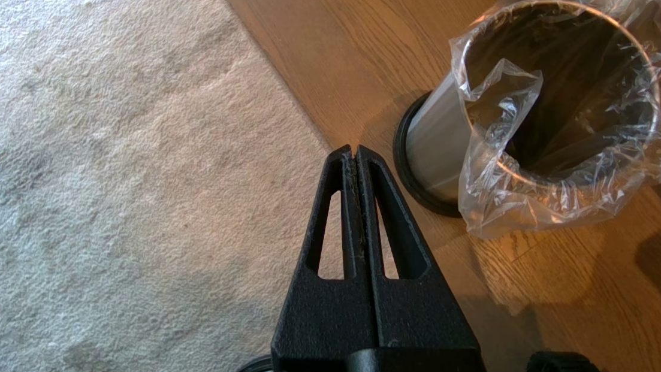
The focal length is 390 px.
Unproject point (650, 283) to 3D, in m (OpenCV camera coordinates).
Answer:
(0.547, 0.166, 0.680)

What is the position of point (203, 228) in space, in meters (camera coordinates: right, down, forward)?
(-0.223, 0.074, 0.676)

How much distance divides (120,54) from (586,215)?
2.514 feet

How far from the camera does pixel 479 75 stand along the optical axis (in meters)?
0.415

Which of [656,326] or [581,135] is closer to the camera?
[581,135]

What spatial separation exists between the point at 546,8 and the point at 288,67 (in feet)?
1.422

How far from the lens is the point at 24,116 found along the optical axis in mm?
692

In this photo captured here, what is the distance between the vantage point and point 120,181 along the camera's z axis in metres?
0.683

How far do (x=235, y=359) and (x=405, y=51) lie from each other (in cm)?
62.2

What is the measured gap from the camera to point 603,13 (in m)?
0.394

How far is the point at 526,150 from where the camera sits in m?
0.591

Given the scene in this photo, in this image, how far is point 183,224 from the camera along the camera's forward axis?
2.218 ft

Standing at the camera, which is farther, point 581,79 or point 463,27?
point 463,27

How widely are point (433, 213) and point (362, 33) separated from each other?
35.7cm

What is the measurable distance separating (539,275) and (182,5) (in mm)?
811

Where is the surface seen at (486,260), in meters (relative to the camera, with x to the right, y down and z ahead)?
(0.269, 0.128, 0.683)

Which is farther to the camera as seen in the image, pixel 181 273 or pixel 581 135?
pixel 181 273

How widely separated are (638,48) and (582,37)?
53mm

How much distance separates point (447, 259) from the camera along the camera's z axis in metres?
0.681

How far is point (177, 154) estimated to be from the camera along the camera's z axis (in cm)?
69.0

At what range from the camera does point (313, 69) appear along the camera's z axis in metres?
0.716
